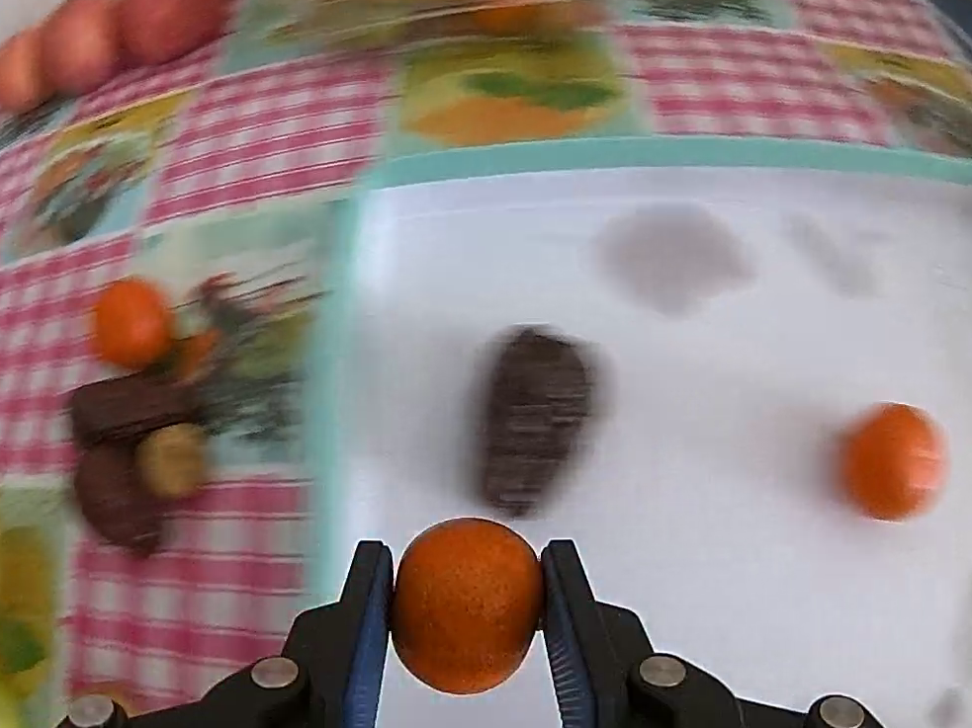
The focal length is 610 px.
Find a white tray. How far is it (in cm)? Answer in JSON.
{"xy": [936, 627], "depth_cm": 14.9}
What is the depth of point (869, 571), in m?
0.161
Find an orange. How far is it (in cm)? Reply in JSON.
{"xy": [470, 587], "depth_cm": 10.2}
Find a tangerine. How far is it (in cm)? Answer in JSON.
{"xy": [129, 310], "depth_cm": 21.4}
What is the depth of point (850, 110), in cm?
23.2
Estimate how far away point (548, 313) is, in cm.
21.1
